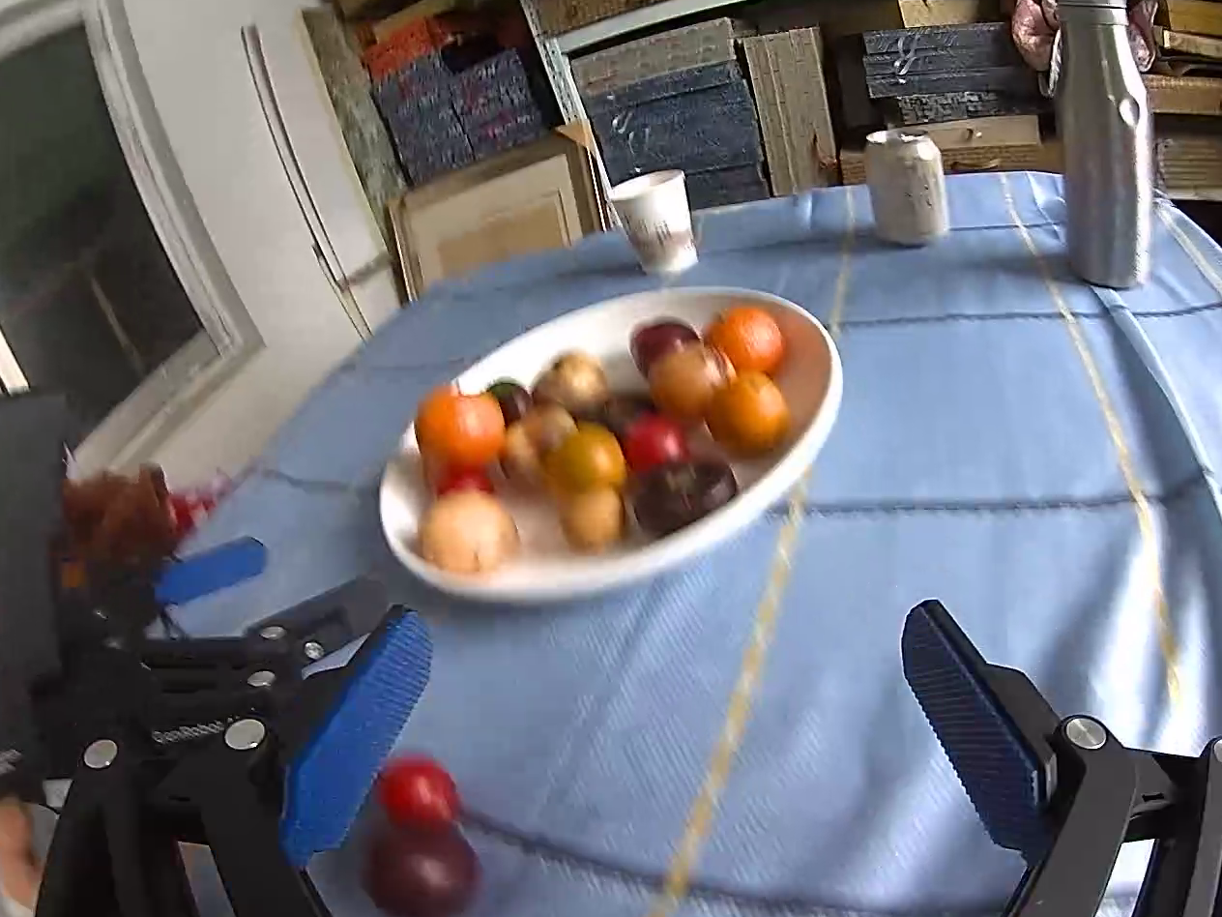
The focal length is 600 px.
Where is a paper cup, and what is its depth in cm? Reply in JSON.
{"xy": [658, 230], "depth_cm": 50.9}
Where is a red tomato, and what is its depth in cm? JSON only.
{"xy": [417, 791], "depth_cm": 16.7}
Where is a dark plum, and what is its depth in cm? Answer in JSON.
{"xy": [420, 872], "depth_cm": 13.5}
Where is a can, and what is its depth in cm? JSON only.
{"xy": [905, 187], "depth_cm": 41.1}
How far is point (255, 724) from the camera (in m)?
0.065
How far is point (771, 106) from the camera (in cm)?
117.8
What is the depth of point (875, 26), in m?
1.020
